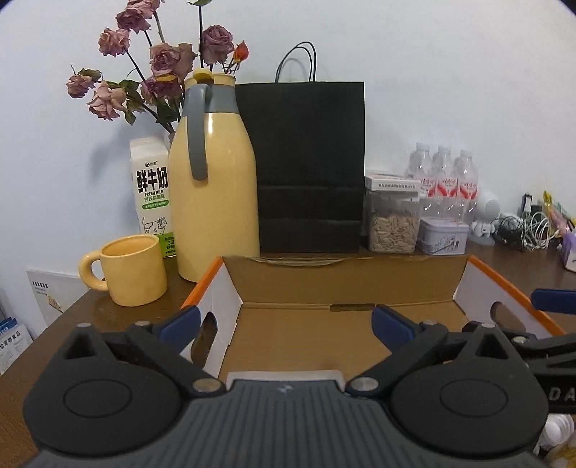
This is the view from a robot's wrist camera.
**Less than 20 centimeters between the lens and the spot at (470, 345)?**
Yep.

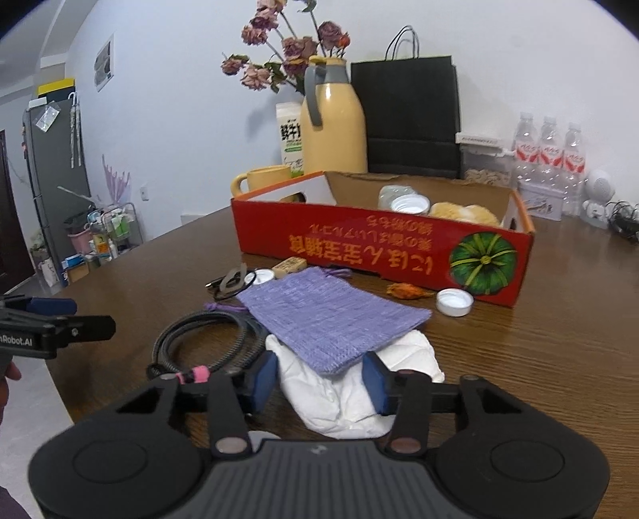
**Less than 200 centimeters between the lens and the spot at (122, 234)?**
Yep.

